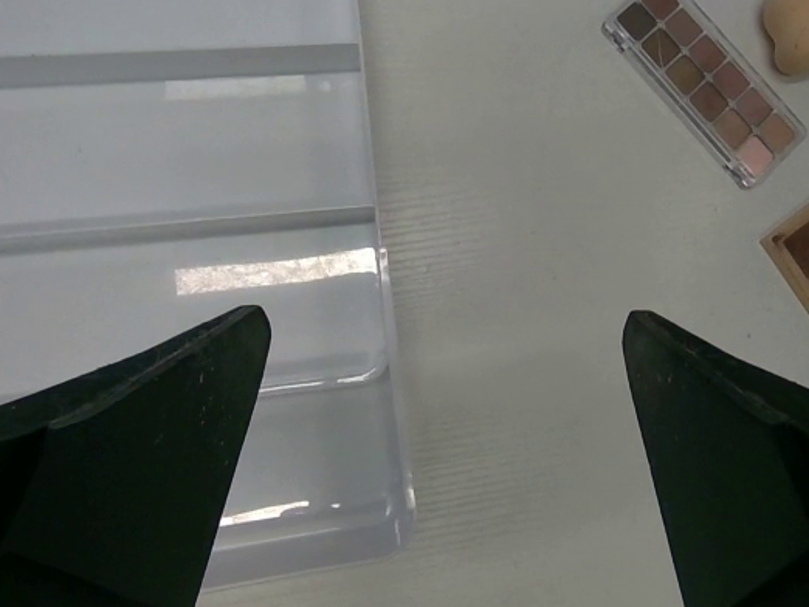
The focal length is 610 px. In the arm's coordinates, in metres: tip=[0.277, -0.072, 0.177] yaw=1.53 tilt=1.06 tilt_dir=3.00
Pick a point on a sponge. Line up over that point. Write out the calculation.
Sponge: at (802, 25)
Going straight down, the gripper lands at: (398, 336)
Offset right in the picture ~ 0.218 m
Offset up in the picture ~ 0.175 m
Picture right, in the arm's axes = (cos(yaw), sin(yaw)) = (cos(1.53), sin(1.53)) = (0.041, 0.999)
Picture up, in the arm's axes = (-sin(yaw), cos(yaw)) = (-0.999, 0.041)
Move = offset right * picture right + offset up * picture up = 0.218 * (0.041, 0.999) + 0.175 * (-0.999, 0.041) = (-0.166, 0.225) m
Goal = tip + move = (0.277, -0.072) + (-0.166, 0.225) = (0.111, 0.153) m
Distance to move = sqrt((-0.166)**2 + 0.225**2) = 0.280 m
Lined up before the move (within 0.02 m)? 0.280 >= 0.02, so no
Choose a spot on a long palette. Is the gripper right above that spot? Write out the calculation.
Long palette: at (702, 79)
Going straight down, the gripper lands at: (398, 336)
Offset right in the picture ~ 0.171 m
Offset up in the picture ~ 0.150 m
Picture right, in the arm's axes = (cos(yaw), sin(yaw)) = (cos(1.53), sin(1.53)) = (0.041, 0.999)
Picture up, in the arm's axes = (-sin(yaw), cos(yaw)) = (-0.999, 0.041)
Move = offset right * picture right + offset up * picture up = 0.171 * (0.041, 0.999) + 0.150 * (-0.999, 0.041) = (-0.143, 0.177) m
Goal = tip + move = (0.277, -0.072) + (-0.143, 0.177) = (0.134, 0.105) m
Distance to move = sqrt((-0.143)**2 + 0.177**2) = 0.228 m
Lined up (within 0.02 m)? 0.228 >= 0.02, so no
